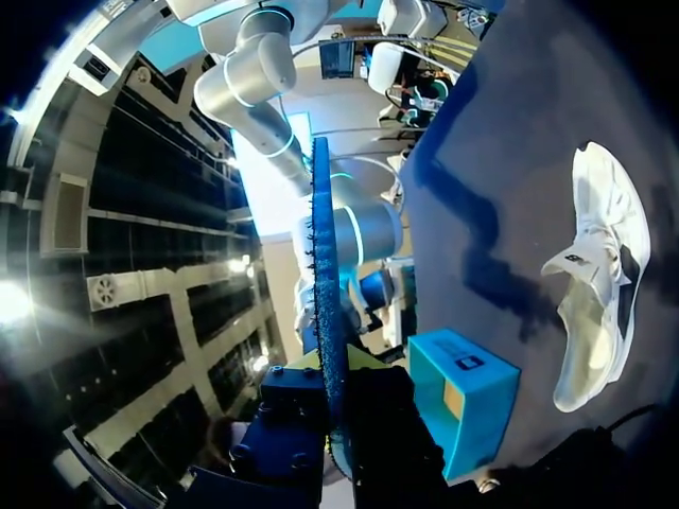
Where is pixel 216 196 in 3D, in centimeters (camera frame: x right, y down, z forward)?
(-287.6, -150.2, 465.6)

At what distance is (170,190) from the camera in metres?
3.31

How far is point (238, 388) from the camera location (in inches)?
168.76

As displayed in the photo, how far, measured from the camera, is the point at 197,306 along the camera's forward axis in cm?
378.8

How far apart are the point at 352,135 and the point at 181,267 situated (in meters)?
3.75

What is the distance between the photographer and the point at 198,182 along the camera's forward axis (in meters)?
4.10

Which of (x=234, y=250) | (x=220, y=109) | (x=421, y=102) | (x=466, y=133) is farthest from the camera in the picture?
(x=234, y=250)

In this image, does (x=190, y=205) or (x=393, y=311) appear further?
(x=190, y=205)

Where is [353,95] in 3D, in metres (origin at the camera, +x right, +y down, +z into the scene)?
(0.176, -1.788, 1.973)

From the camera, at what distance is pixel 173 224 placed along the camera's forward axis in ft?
11.14

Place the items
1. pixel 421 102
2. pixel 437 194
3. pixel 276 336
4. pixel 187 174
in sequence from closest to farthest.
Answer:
pixel 437 194 → pixel 421 102 → pixel 187 174 → pixel 276 336

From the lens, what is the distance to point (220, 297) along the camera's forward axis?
4.47 meters

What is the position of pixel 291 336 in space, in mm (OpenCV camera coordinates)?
(-562, 932, 2570)

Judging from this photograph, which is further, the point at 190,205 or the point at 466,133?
the point at 190,205

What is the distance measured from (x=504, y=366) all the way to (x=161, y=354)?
425.5cm

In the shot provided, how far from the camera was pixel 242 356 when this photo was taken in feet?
15.64

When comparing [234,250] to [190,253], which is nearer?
[190,253]

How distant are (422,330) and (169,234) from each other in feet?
14.16

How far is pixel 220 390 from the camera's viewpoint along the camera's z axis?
12.214ft

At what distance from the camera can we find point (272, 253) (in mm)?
2384

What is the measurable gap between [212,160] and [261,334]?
4.76 meters

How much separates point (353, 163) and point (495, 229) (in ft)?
6.38

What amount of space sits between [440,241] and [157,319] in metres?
4.10
